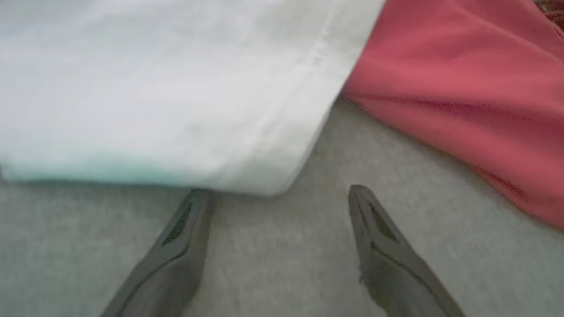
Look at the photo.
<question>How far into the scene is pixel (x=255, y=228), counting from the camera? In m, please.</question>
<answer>0.093 m</answer>
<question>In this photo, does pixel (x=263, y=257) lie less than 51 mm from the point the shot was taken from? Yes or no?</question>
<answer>No</answer>
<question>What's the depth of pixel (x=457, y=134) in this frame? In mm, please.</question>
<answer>145 mm</answer>
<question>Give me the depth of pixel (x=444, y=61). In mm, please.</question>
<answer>158 mm</answer>
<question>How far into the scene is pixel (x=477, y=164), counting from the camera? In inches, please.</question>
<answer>5.8 in</answer>
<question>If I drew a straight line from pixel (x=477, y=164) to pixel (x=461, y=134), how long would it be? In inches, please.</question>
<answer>0.6 in</answer>
